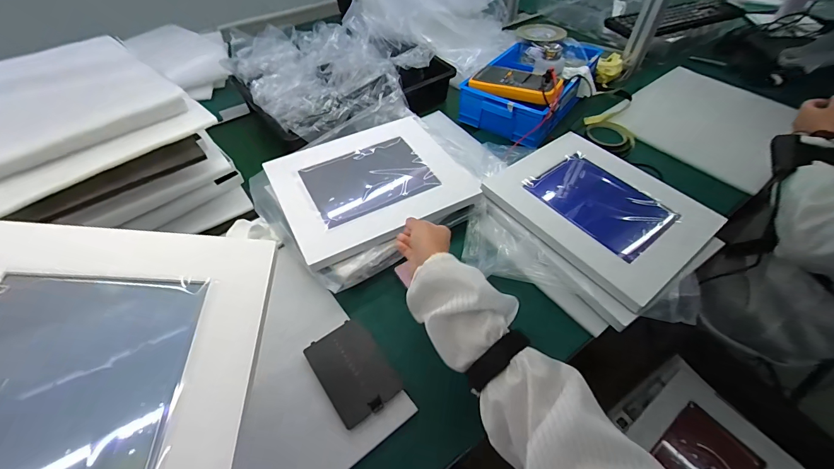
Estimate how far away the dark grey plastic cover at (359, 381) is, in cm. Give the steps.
Endpoints: (329, 332), (378, 411)
True span ≈ 12.0 cm
Span in pixels = √((378 − 329)² + (411 − 332)²) = 93 px
Focal length ≈ 370 px
Distance = focal length × true span / span in pixels = 370 × 12.0 / 93 = 47.7 cm
